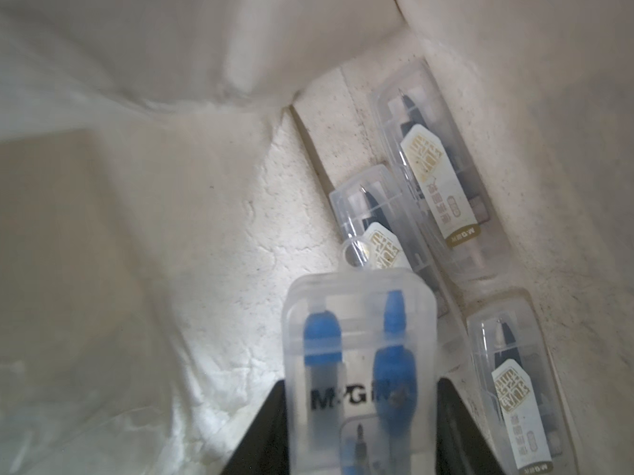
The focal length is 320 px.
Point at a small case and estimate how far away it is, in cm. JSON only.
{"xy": [522, 407], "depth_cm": 19.1}
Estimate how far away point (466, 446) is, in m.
0.063
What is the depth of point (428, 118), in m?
0.181
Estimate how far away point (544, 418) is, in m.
0.192
